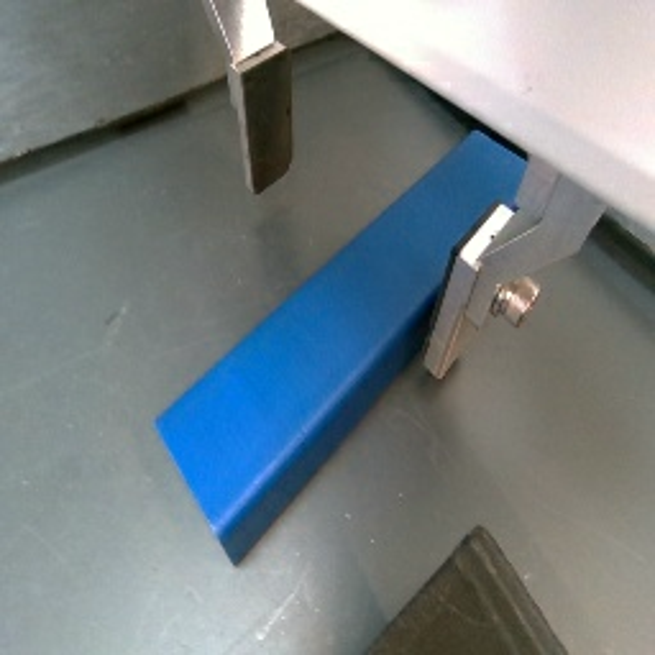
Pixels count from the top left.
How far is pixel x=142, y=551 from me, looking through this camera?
111 millimetres.

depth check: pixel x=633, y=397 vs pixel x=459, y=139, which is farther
Pixel x=459, y=139.

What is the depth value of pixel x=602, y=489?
117 millimetres.

